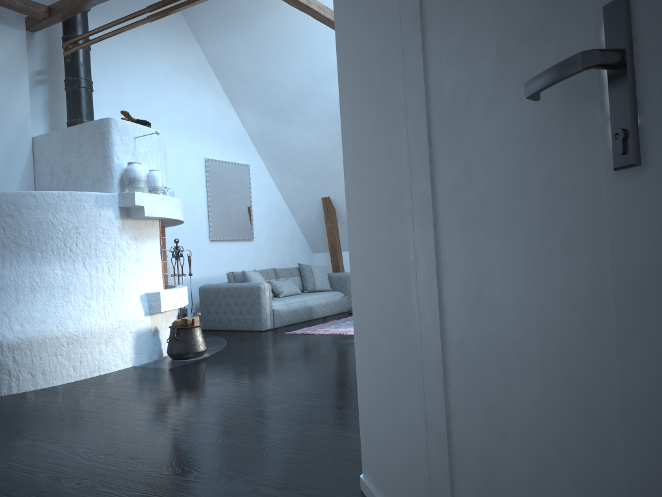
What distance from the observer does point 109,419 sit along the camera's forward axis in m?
3.44

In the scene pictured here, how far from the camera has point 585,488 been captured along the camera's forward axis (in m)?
0.86

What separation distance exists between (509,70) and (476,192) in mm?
250

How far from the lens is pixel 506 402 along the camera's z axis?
1084 millimetres

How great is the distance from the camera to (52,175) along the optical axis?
5748mm

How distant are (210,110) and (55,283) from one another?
4.39 meters

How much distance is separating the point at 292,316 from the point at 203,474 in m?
5.26

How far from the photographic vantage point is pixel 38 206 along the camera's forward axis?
4819 mm

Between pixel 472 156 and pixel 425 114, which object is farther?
pixel 425 114

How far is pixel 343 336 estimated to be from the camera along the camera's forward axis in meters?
6.33

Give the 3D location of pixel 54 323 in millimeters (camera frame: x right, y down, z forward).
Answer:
(-2223, 606, 4612)

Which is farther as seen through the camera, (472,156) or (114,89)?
(114,89)

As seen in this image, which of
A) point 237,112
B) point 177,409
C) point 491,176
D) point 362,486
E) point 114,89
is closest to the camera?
point 491,176

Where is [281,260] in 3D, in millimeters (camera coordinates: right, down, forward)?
(-839, 203, 9728)

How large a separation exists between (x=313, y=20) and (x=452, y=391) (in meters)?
6.92

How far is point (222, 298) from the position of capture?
7491 millimetres

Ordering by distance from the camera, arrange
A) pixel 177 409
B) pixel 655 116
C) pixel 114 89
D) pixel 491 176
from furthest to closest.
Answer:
pixel 114 89 > pixel 177 409 > pixel 491 176 > pixel 655 116

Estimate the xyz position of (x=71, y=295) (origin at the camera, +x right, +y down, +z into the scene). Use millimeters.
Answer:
(-2186, 395, 4829)

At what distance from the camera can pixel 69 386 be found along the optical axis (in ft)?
14.7

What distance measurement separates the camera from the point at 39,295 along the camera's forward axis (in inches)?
184

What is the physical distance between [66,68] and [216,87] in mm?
2775

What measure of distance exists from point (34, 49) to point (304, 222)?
5051mm

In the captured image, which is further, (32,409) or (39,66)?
(39,66)
